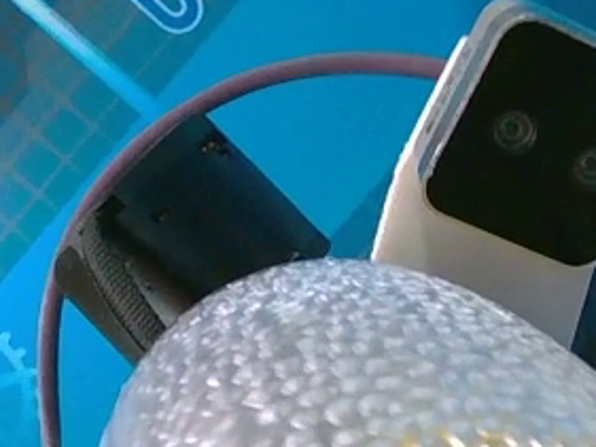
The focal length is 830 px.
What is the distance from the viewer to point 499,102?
15.9cm

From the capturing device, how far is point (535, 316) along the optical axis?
0.565 feet

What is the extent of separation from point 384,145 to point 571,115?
570 millimetres

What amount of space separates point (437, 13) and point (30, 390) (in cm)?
48.5

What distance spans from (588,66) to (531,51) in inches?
0.44

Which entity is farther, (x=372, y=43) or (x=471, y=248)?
(x=372, y=43)

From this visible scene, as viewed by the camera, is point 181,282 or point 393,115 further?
point 393,115

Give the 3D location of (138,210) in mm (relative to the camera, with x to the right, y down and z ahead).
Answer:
(-44, -3, 233)

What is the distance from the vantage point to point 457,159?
0.163 metres

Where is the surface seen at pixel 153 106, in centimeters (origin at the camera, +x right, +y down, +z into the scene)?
(-12.2, -9.8, 72.5)

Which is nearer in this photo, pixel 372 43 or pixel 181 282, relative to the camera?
pixel 181 282

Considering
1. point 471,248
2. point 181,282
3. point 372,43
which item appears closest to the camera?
point 471,248

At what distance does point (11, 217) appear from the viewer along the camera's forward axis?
73.1 centimetres

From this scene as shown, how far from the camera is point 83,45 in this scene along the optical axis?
2.370 ft

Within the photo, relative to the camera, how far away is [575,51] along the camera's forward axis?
155 millimetres

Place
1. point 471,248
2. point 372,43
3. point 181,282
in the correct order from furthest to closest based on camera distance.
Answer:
point 372,43 → point 181,282 → point 471,248

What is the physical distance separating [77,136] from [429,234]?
602 millimetres

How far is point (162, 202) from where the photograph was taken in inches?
9.22

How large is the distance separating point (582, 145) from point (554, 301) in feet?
0.110

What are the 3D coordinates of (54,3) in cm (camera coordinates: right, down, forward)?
(-20.2, -18.2, 72.1)

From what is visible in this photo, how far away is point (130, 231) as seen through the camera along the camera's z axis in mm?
235

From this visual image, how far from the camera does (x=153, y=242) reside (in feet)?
0.769
